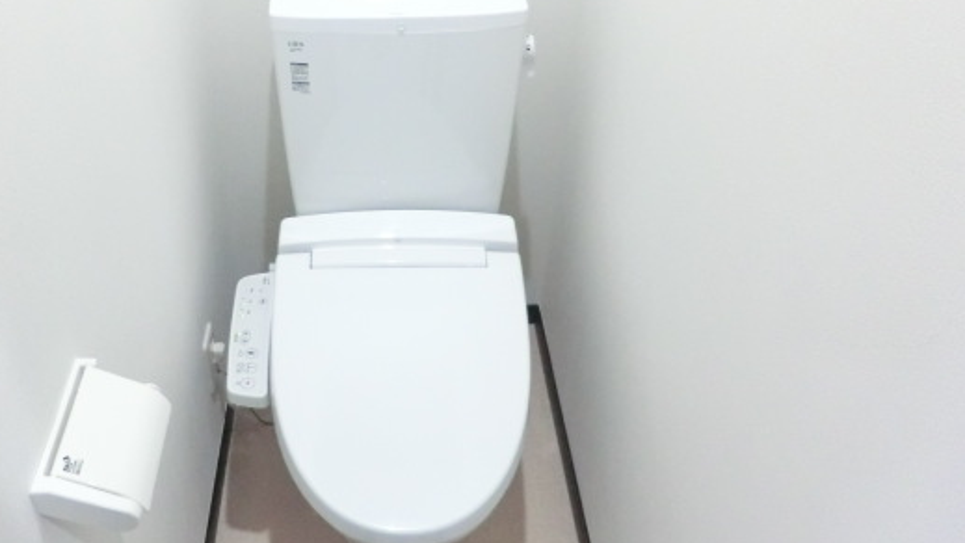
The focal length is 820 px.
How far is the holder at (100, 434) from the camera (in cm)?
83.9
